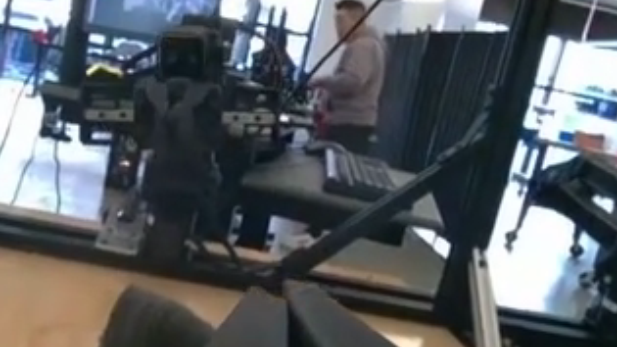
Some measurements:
Work out how far the point at (467, 0) is from the camera's viewpoint. Tell me briefly.
5483 mm or so.
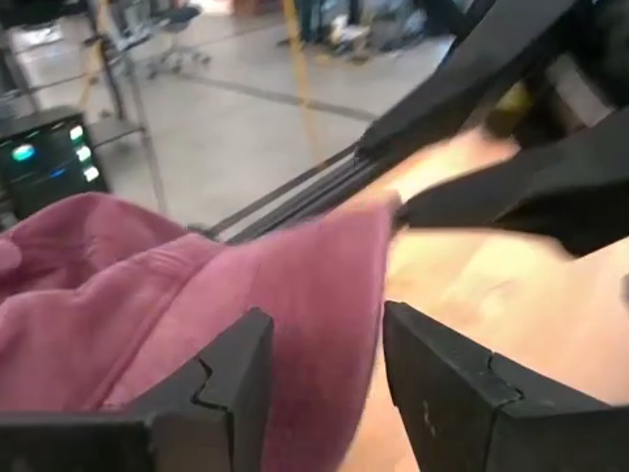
Work out how far the point at (381, 63) is from the camera's viewpoint. Tell me briefly.
4069 mm or so.
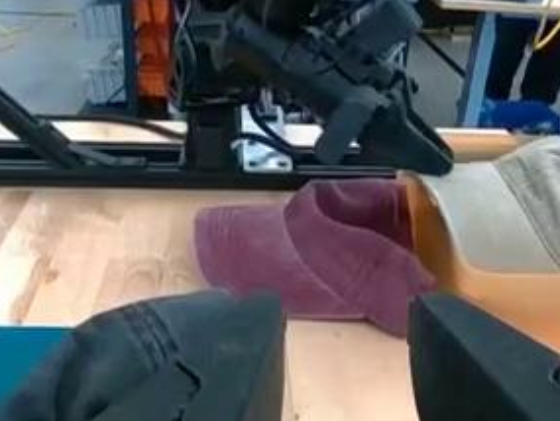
Work out how far the point at (156, 42) is from the camera's viewpoint. Tell me briefly.
2629 mm or so.
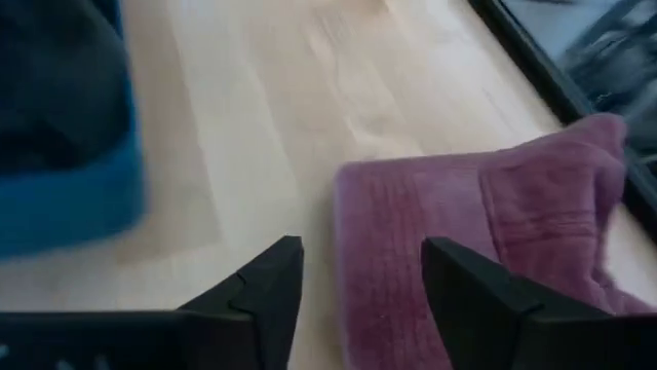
Work out how far the point at (190, 143) is from the camera's viewpoint. Tell me briefly.
191 mm or so.
